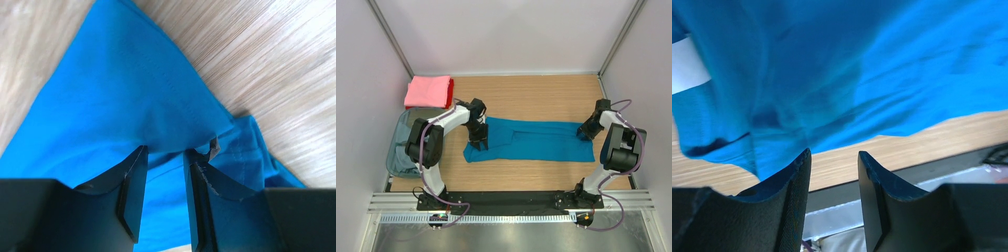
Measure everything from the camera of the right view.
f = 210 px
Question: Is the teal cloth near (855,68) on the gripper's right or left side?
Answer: right

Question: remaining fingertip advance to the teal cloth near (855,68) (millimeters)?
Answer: 22

